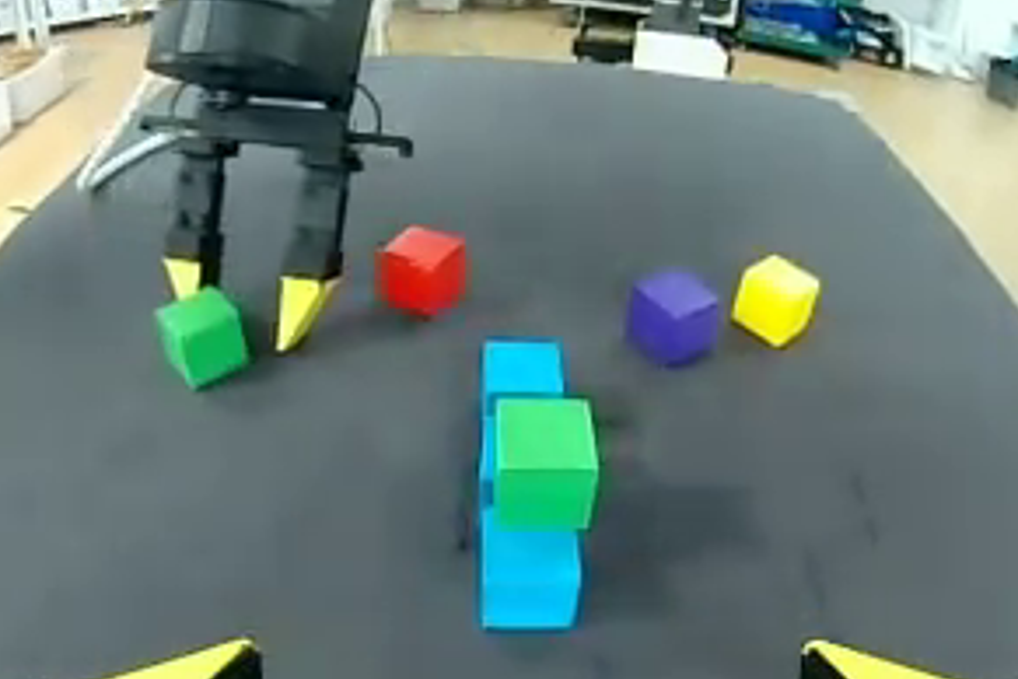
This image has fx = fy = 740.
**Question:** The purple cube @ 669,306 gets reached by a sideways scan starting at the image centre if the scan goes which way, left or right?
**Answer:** right

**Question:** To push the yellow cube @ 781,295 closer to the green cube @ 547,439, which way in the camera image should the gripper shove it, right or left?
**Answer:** left

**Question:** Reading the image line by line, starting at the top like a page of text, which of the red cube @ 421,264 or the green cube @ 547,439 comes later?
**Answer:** the green cube

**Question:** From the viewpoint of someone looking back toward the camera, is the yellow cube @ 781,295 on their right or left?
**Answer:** left

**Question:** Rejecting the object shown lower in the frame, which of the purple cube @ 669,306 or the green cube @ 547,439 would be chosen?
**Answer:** the purple cube

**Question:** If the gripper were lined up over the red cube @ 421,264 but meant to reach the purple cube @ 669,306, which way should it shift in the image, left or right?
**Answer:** right

